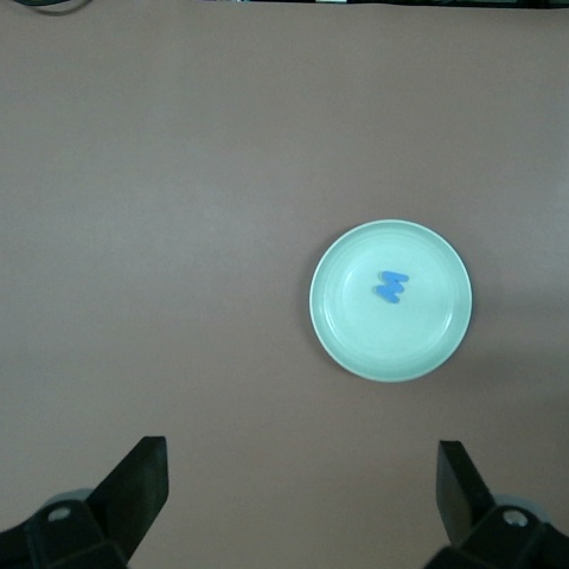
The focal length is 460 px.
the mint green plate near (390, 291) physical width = 20 centimetres
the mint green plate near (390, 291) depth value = 58 centimetres
